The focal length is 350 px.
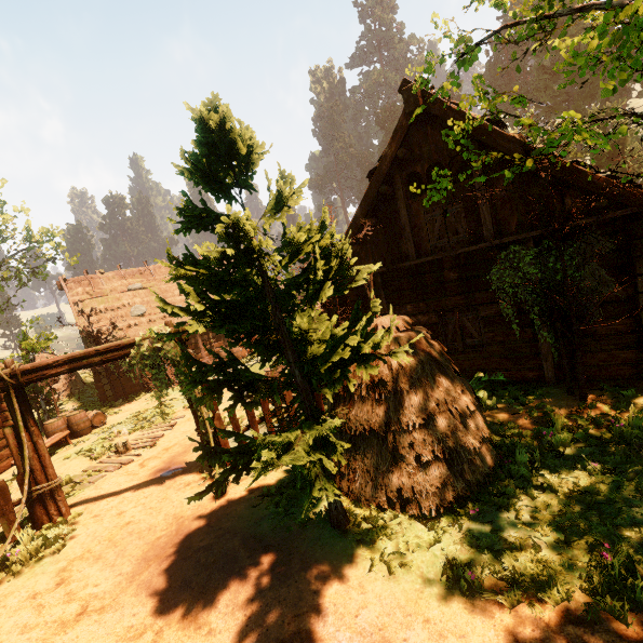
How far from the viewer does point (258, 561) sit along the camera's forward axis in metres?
5.19

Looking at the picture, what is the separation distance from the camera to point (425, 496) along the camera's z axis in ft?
18.0

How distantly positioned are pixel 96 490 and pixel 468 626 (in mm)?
9216

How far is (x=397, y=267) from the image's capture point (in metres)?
9.94

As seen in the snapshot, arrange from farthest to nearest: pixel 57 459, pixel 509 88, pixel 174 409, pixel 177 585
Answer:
pixel 509 88, pixel 174 409, pixel 57 459, pixel 177 585

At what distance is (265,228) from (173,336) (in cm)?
194

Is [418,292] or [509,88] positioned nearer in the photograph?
[418,292]

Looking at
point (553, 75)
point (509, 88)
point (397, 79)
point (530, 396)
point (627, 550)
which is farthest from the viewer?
point (397, 79)

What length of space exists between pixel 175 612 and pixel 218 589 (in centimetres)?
69

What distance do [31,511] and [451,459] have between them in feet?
29.4

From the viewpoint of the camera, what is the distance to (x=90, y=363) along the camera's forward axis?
7.76 m

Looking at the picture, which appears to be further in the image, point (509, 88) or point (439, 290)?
point (509, 88)

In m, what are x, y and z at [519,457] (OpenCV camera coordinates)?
(3.50, 2.40, 6.02)

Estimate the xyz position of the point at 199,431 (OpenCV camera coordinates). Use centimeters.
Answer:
(-299, 271, 851)

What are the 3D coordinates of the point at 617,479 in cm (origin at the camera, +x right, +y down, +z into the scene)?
(456, 242, 522)

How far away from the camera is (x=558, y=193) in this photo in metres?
7.93

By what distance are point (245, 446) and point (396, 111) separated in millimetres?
70729

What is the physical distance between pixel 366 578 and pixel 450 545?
1.30 meters

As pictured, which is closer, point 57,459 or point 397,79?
point 57,459

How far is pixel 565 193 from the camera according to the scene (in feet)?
25.8

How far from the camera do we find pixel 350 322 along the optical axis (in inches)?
187

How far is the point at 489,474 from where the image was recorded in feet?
20.0

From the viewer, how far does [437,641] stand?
382 centimetres
